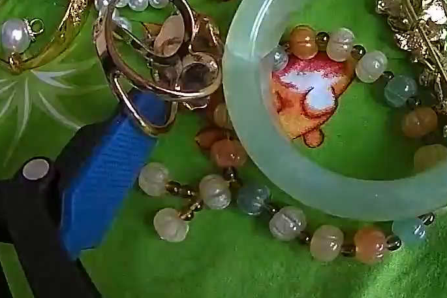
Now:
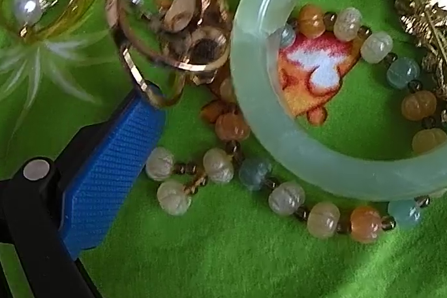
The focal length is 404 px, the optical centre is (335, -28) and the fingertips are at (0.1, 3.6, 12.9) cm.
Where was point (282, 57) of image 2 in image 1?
[276, 80]
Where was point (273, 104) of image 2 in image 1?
[268, 127]
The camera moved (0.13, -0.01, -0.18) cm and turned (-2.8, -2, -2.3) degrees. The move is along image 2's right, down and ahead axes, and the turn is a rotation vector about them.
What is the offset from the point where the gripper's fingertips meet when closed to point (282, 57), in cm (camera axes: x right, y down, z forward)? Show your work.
In image 1: (276, 80)
Lens distortion: small
Corrected for the turn = (276, 80) rotated by (2.8, 2, 2.3) degrees = (287, 57)
Parallax in x = 287 - 282 = 5 px, too small to triangulate
Estimated depth ≈ 12.2 cm
Right of the camera = (x - centre x) × depth / focal length = (282 - 335) × 12.2 / 404 = -1.6 cm
Down from the camera = (y - centre y) × depth / focal length = (57 - (-28)) × 12.2 / 404 = 2.6 cm
From the fingertips = (right, down, depth) - fingertips = (-1.6, 2.6, 12.2) - (0.1, 3.6, 12.9) = (-1.7, -1.0, -0.7) cm
Would closing now pinch that exact spot? maybe
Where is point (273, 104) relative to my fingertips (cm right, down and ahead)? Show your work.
In image 1: (268, 127)
Lens distortion: too large to triangulate
Estimated depth ≈ 8.9 cm
Right of the camera ≈ -1.4 cm
Down from the camera ≈ 3.1 cm
From the fingertips = (right, down, depth) - fingertips = (-1.4, 3.1, 8.9) - (0.1, 3.6, 12.9) = (-1.5, -0.5, -4.0) cm
Would closing now pinch that exact spot? maybe
